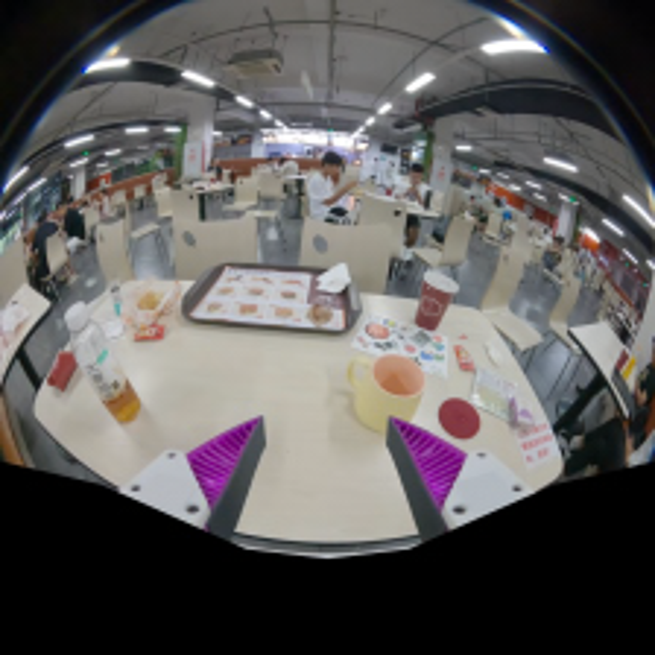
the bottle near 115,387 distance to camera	26.4 cm.
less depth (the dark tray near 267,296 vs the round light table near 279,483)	The round light table.
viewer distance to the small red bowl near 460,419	39.0 cm.
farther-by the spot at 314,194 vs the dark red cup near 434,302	178.0 cm.
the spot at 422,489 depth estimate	7.8 cm.
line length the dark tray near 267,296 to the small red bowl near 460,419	51.4 cm.
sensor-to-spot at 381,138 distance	612.3 cm.
